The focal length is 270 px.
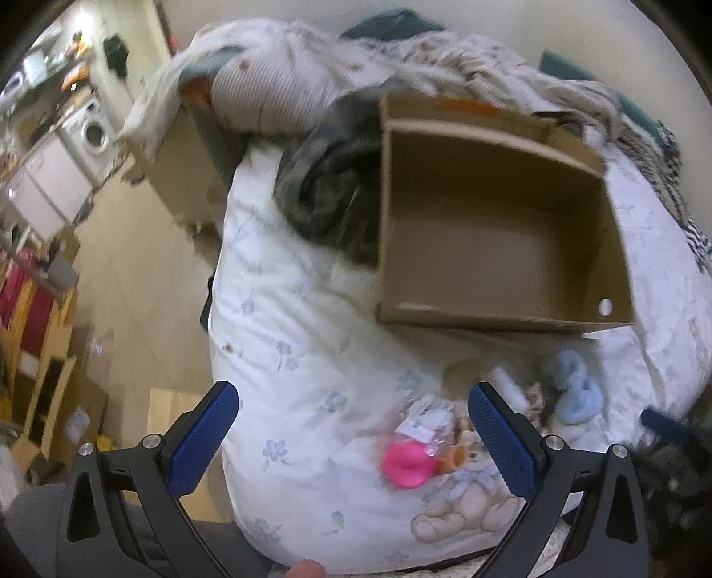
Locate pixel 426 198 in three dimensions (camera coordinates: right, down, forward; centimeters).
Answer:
(9.4, -13.4, 32.6)

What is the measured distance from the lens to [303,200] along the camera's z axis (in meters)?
0.328

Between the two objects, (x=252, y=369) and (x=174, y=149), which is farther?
(x=174, y=149)

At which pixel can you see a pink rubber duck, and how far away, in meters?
(407, 465), 0.191 meters

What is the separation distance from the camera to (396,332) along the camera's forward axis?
0.274m

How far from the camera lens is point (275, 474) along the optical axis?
8.35 inches

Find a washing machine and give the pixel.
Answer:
[96,134]

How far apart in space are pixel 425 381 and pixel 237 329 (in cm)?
20.9

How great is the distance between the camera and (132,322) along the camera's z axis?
85.8 centimetres

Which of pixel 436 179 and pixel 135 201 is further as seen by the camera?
pixel 135 201

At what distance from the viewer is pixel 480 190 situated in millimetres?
303

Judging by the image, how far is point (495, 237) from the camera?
30.6 centimetres

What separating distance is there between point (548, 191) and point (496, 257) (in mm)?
122

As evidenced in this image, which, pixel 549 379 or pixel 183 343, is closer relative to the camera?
pixel 549 379

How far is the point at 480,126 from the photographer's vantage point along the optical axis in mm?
342

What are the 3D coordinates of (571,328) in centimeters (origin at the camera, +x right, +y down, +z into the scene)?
(21.3, 2.6, 20.5)

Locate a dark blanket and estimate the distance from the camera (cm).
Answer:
[329,187], 31.8 cm

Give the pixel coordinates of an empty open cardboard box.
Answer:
(499, 231)

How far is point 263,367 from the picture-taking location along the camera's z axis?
266 millimetres

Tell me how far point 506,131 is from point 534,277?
257mm

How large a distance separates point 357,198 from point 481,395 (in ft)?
0.889
